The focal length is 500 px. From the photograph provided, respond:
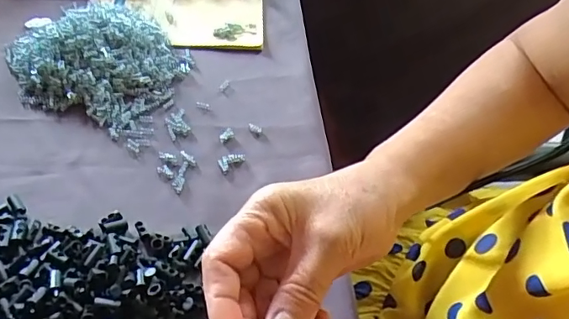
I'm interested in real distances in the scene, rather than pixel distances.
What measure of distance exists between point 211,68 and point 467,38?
445 mm

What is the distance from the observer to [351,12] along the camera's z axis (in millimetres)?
689

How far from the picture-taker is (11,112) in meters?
0.457

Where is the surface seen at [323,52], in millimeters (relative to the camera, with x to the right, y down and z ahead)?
(55, -155, 719)

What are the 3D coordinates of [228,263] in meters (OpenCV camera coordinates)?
(-0.031, 0.056, 0.274)

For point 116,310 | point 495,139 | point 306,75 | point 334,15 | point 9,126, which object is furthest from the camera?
point 334,15

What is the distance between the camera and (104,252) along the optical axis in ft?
1.198

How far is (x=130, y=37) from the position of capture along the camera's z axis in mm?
505

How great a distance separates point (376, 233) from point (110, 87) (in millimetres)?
309

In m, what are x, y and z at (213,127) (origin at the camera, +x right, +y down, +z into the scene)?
(-0.068, -0.031, 0.467)

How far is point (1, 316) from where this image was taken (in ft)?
1.076

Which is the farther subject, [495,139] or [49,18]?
[49,18]

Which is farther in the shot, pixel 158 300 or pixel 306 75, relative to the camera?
pixel 306 75

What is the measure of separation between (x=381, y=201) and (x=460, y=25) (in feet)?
1.821

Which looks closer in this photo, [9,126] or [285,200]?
[285,200]

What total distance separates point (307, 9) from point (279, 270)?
0.452m

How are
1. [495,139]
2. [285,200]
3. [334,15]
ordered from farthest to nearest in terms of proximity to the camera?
[334,15] → [495,139] → [285,200]

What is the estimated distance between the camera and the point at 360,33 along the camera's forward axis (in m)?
0.716

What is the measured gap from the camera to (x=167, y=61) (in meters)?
0.511

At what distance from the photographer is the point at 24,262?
13.96 inches

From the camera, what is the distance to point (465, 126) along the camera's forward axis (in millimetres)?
362

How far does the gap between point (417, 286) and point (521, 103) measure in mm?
177

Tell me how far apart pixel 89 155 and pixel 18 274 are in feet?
0.408
